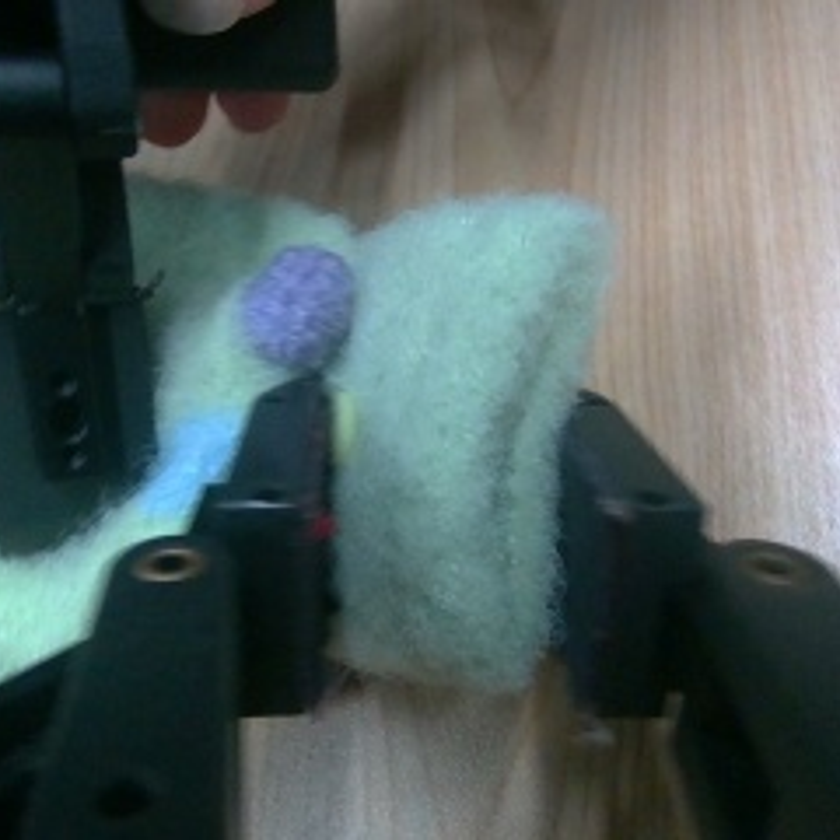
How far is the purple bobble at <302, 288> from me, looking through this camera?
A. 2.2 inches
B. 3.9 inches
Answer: B
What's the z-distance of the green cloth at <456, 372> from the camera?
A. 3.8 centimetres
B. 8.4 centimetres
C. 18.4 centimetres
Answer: B
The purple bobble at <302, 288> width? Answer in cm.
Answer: 1.5 centimetres
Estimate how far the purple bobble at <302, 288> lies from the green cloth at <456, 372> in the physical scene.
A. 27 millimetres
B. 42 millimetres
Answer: A
